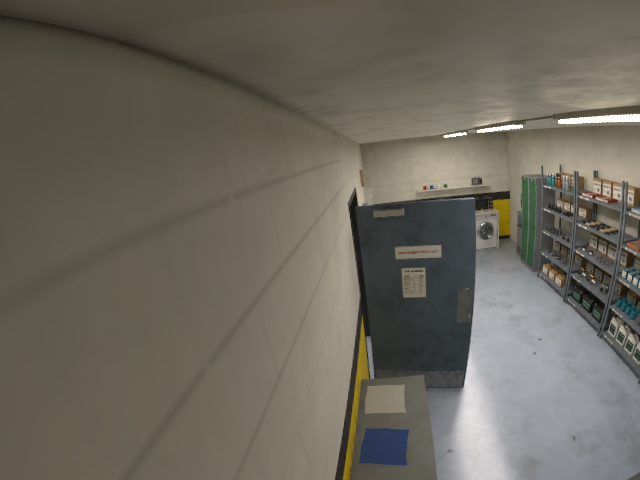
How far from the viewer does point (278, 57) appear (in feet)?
1.461

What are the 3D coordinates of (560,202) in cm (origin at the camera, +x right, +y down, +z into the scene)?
(409.1, -63.8, 382.2)

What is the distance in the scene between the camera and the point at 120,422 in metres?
0.205

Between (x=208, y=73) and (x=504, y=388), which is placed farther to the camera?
(x=504, y=388)

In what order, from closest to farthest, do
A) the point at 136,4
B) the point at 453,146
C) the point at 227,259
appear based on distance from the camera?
the point at 136,4, the point at 227,259, the point at 453,146

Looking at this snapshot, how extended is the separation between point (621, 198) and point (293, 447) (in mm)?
3896

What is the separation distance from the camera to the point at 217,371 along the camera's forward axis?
0.396m

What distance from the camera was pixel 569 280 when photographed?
3339mm

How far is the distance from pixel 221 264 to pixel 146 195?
0.186 metres

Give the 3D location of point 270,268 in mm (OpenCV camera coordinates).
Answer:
(-112, 64, 659)

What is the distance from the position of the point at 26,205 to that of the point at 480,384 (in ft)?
11.740

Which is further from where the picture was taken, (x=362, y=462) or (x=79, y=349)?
(x=362, y=462)

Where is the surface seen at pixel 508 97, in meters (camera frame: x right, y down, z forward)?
(0.850, -0.643, 1.033)

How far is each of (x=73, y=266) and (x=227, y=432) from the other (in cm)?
34.4

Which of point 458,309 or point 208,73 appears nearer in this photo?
point 208,73

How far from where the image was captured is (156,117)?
0.315 meters

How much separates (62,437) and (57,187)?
0.214 metres

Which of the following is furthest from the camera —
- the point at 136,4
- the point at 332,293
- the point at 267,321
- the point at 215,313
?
the point at 332,293

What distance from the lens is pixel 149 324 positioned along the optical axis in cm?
28.2

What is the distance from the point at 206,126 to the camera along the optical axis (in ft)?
1.431

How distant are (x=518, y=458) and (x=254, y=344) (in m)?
2.726

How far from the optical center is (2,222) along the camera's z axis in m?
0.126

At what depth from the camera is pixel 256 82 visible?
0.573 m
